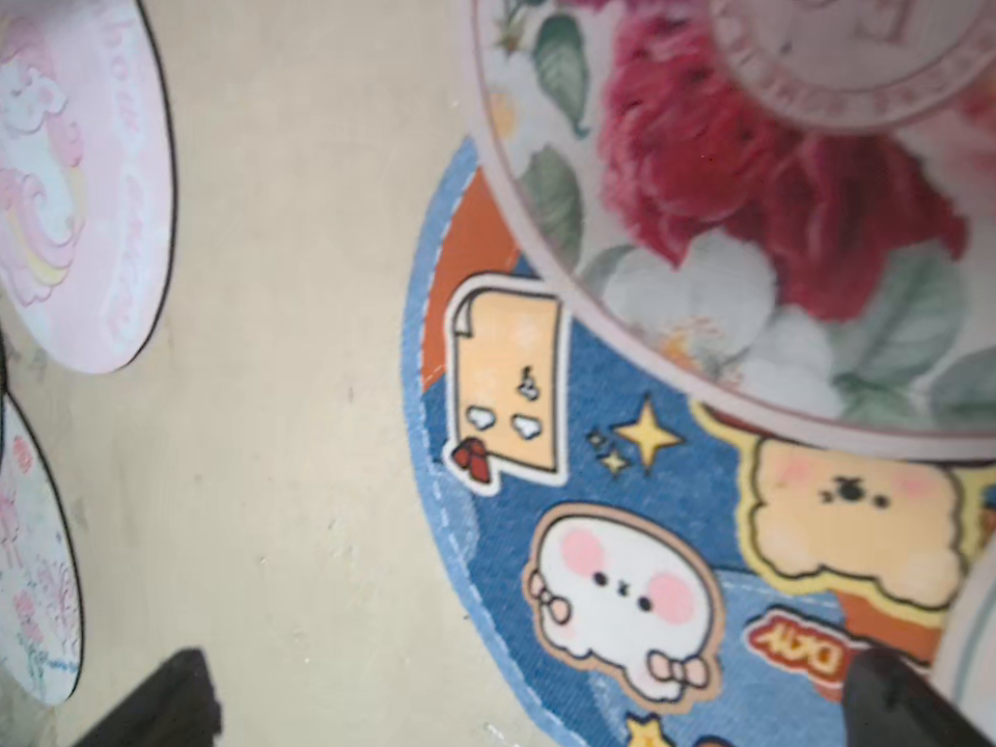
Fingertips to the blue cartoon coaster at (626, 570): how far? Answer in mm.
77 mm
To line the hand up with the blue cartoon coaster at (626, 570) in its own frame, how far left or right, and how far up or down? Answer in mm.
22 mm to the right, then 41 mm down
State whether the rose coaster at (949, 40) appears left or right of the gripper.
right
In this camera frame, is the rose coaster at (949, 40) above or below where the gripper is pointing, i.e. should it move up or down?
up
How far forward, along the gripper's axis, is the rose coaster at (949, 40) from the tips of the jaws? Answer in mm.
61 mm
